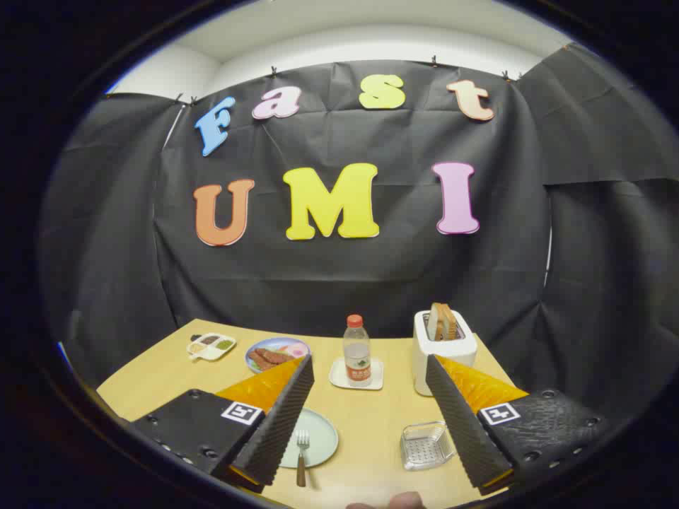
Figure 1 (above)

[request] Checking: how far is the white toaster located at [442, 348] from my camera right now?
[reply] Around 373 millimeters
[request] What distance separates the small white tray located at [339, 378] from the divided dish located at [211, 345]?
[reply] Around 446 millimeters
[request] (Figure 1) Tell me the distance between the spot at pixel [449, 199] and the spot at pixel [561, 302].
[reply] Around 630 millimeters
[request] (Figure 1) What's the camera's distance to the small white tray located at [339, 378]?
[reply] Around 493 millimeters
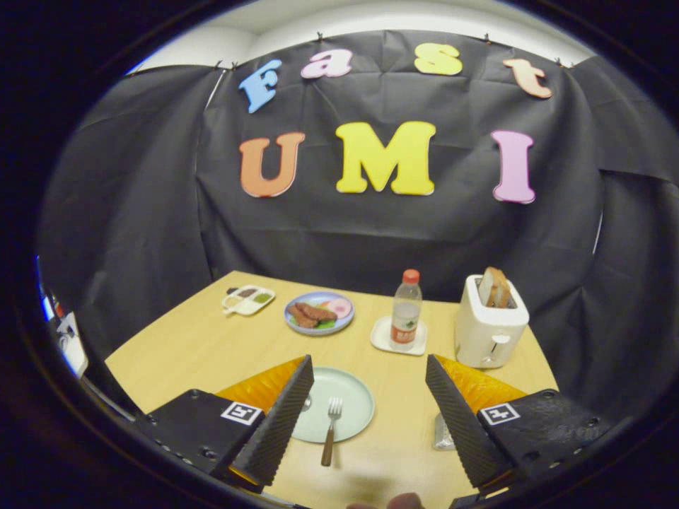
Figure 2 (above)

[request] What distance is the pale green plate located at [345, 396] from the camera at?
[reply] Around 349 millimeters
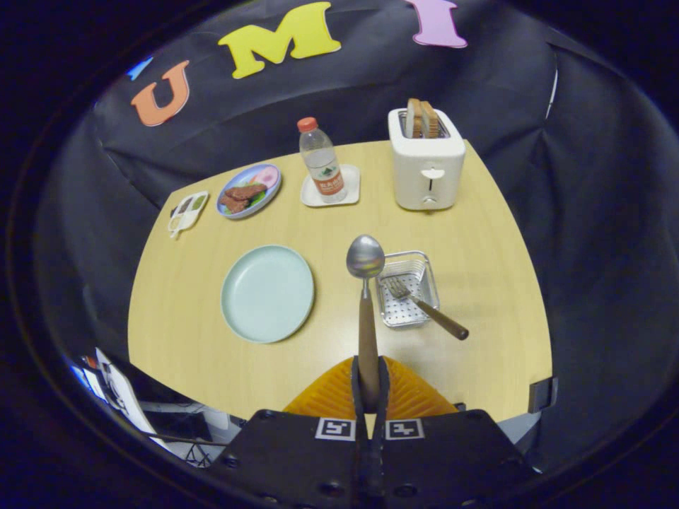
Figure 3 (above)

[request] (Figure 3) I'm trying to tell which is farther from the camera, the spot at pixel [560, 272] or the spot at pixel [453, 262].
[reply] The spot at pixel [560, 272]
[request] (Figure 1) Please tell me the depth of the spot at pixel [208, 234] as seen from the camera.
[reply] Around 852 millimeters
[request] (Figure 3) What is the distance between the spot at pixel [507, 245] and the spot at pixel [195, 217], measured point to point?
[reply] Around 804 millimeters
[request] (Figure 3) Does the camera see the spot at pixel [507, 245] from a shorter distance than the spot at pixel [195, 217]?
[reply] Yep
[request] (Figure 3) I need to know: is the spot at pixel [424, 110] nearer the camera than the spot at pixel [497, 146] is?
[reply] Yep
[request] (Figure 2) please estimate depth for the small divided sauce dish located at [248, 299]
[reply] Around 700 millimeters
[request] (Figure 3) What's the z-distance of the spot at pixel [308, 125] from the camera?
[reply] Around 305 millimeters
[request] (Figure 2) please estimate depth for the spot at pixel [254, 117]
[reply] Around 777 millimeters
